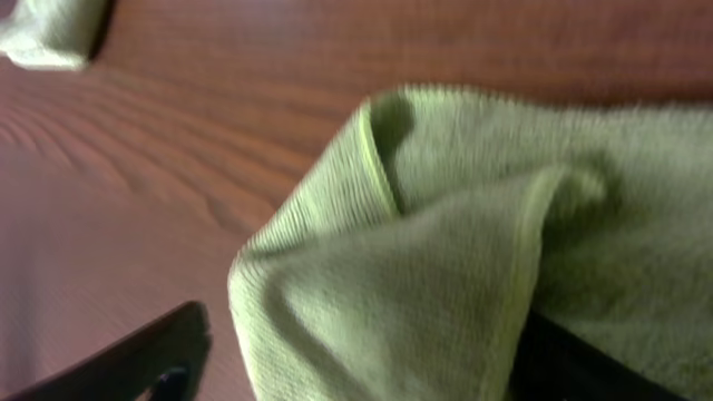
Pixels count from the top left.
The cloth at 446,256 has a depth from the camera of 9 centimeters.
From where the picture was taken, the point at 471,247 is about 9 centimeters away.
Comparing the point at 377,41 with the point at 471,123, the nearer to the camera is the point at 471,123.
The point at 358,350 lies at roughly 10 centimeters from the camera.
